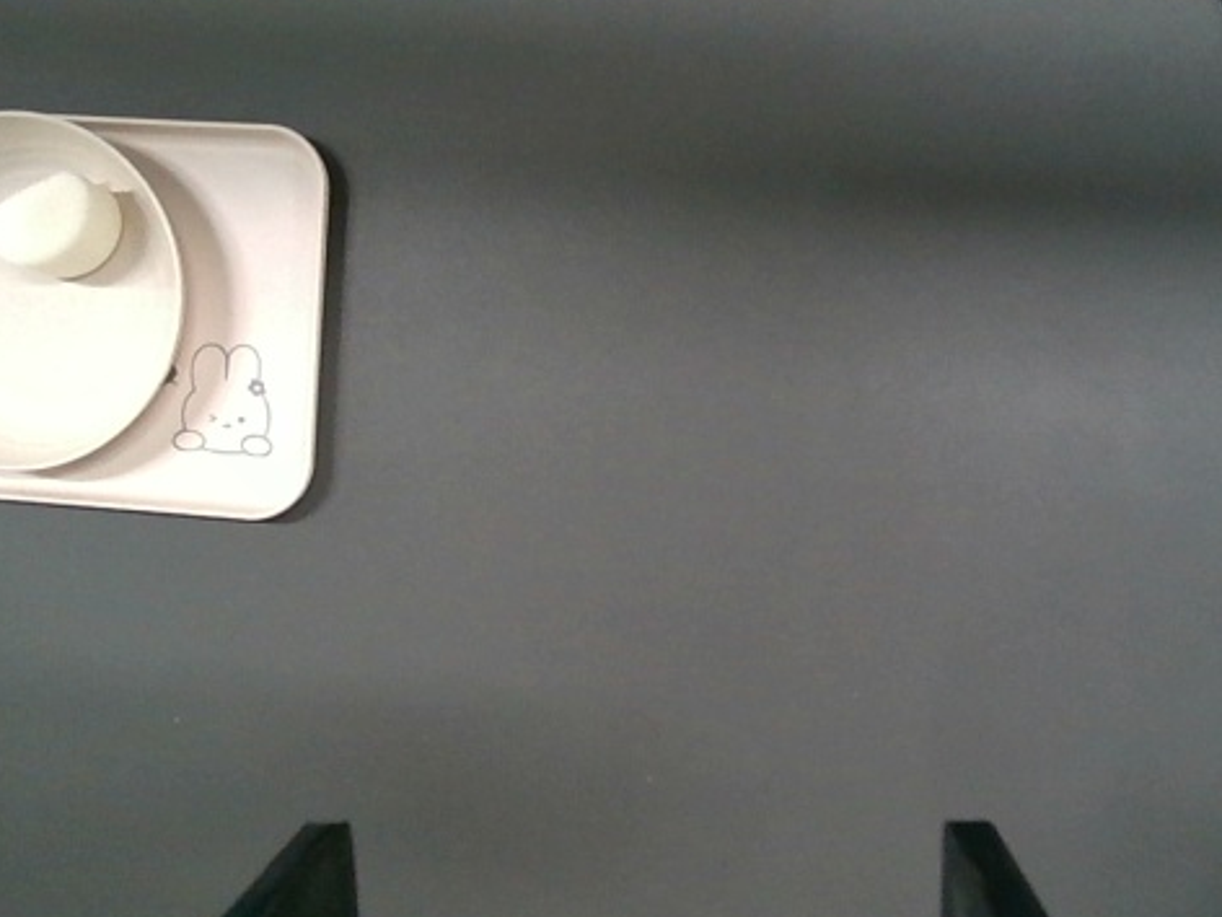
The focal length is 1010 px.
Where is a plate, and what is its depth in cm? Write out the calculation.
Pixel: (19, 369)
Opposite edges: (22, 115), (22, 470)
Size in pixels = 470 - 115 = 355 px
Real size: about 19.8 cm
Distance = focal length * real size / size in pixels = 1010 * 19.8 / 355 = 56.3 cm
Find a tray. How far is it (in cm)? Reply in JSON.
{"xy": [218, 446], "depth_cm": 57.3}
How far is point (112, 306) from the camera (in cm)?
57.0
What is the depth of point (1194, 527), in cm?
53.7
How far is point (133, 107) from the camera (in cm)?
57.2
